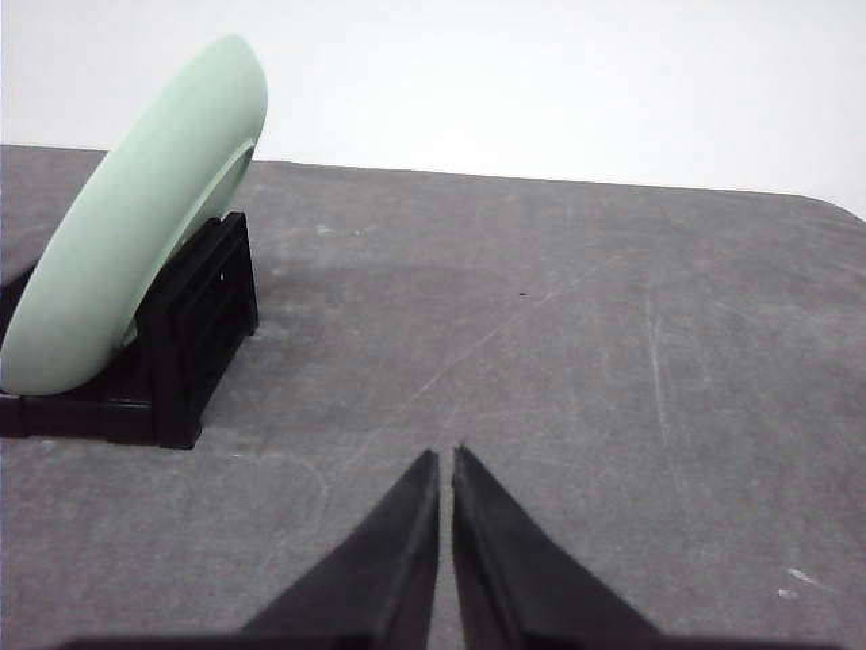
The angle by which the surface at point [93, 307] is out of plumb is 19 degrees.
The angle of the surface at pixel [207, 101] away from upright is 20 degrees.
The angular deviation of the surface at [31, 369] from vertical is 29 degrees.
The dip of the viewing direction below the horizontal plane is 31 degrees.
